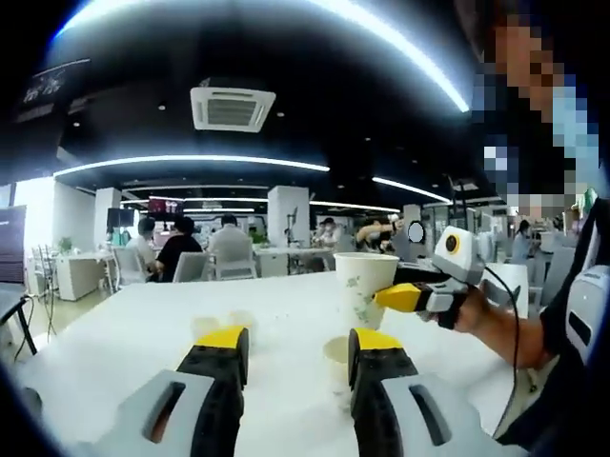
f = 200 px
Which is further into the scene, pixel (165,205) or pixel (444,122)? Use a full sentence. -> Of the two, pixel (165,205) and pixel (444,122), the farther is pixel (165,205).
Which is further into the scene, pixel (243,281) or pixel (423,185)? Use a full sentence. -> Of the two, pixel (243,281) and pixel (423,185), the farther is pixel (423,185).
Which is further into the scene, pixel (395,262) or pixel (274,124)? Use a full sentence. -> Of the two, pixel (395,262) and pixel (274,124), the farther is pixel (274,124).
What is the Euclidean distance between pixel (274,124) and pixel (444,122) (m)? A rough figure will do. Tell me briefly. -> Straight-line distance, pixel (274,124) to pixel (444,122): 2.6 metres.
Say the depth of pixel (280,325). Give it in m. A rough figure will do. Use a full sentence. -> Pixel (280,325) lies at roughly 0.5 metres from the camera.
Measure the straight-line distance from pixel (165,205) to pixel (280,325). Give it in m. A rough figure will do. Use a full sentence. -> Measured point to point, pixel (165,205) and pixel (280,325) are 3.1 metres apart.
